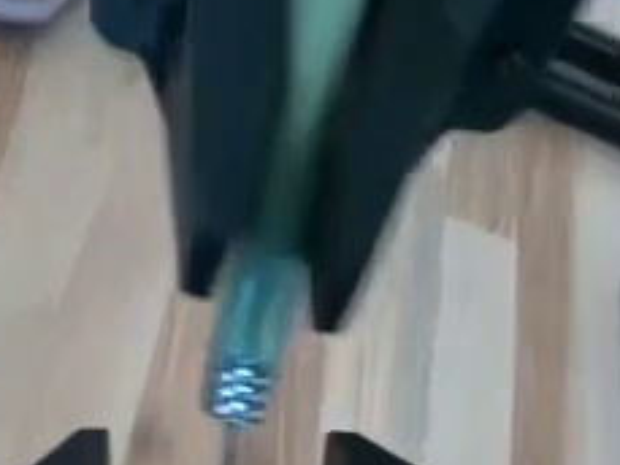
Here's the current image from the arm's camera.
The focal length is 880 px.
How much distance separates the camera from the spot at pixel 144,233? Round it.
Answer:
39 centimeters
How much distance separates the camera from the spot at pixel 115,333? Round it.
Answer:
36 centimeters
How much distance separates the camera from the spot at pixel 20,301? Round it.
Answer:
35 centimeters
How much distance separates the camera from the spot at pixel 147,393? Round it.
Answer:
35 centimeters
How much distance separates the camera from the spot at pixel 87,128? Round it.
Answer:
41 centimeters
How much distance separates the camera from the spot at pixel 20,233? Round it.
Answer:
36 centimeters
